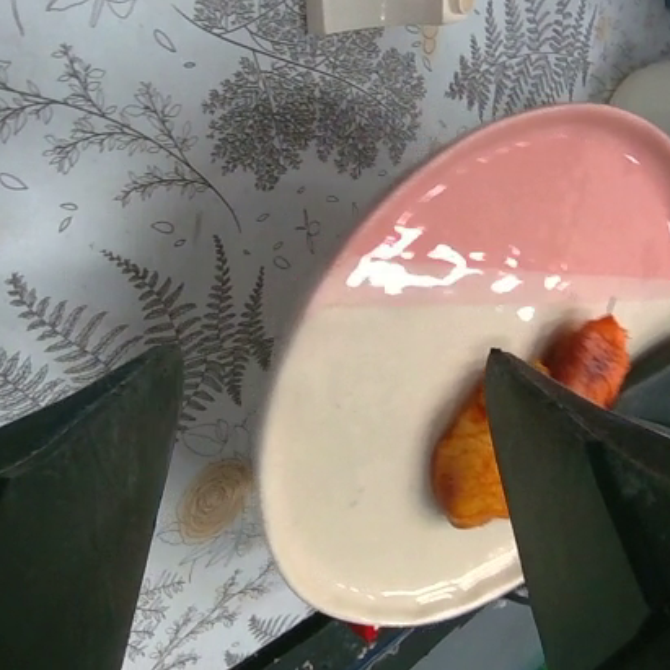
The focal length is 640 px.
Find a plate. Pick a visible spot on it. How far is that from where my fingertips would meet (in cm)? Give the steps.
Where the fingertips would meet: at (333, 363), depth ≈ 14.9 cm
Plate: at (559, 214), depth ≈ 21.5 cm
Ahead = object depth − fingertip depth = 21.5 − 14.9 = 6.6 cm
Right of the fingertips ≈ 7.6 cm
Down from the fingertips ≈ -4.2 cm
Total distance = √(ahead² + right² + down²) = √(6.6² + 7.6² + (-4.2)²) = 10.9 cm
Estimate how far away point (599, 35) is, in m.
0.405
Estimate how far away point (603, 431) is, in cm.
9.4
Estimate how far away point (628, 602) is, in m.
0.076
